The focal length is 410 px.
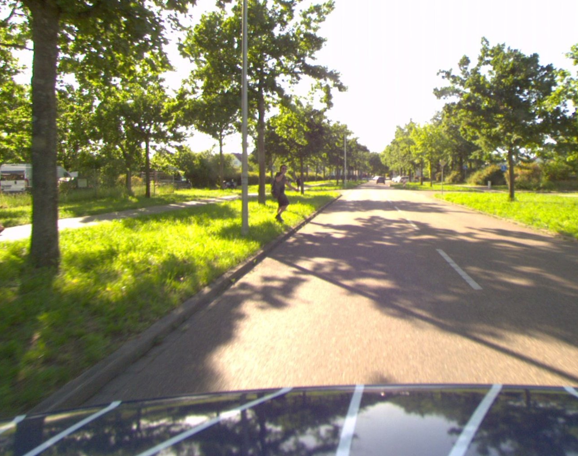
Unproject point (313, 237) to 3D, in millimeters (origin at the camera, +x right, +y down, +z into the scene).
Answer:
(779, 234, 11391)

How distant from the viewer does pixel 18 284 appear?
6.33 metres

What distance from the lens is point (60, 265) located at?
7291 mm

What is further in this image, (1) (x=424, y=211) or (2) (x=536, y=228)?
(1) (x=424, y=211)

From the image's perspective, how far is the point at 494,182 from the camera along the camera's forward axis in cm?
4911

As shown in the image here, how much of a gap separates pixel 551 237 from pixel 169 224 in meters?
11.0

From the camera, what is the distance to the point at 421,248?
30.7ft

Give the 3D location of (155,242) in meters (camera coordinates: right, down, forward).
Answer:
(-2.96, 0.27, 10.28)

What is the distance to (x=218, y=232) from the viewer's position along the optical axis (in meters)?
11.5

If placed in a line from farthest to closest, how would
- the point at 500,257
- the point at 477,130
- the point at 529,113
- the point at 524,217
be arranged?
the point at 477,130
the point at 529,113
the point at 524,217
the point at 500,257

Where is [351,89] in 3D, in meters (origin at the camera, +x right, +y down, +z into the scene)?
(3.10, -6.68, 18.77)

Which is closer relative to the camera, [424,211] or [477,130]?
[424,211]

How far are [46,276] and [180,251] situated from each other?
8.90 feet

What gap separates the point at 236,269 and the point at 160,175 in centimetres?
2664

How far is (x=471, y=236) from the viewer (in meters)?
11.1

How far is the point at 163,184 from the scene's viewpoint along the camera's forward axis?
109 ft

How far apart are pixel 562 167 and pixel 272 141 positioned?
3428 centimetres

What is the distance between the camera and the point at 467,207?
64.5ft

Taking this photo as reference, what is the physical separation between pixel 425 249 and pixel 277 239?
3.66 metres

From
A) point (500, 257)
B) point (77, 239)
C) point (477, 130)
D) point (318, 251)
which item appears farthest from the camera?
point (477, 130)

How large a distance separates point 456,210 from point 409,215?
16.2 ft

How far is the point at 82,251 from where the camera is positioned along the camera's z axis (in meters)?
8.89
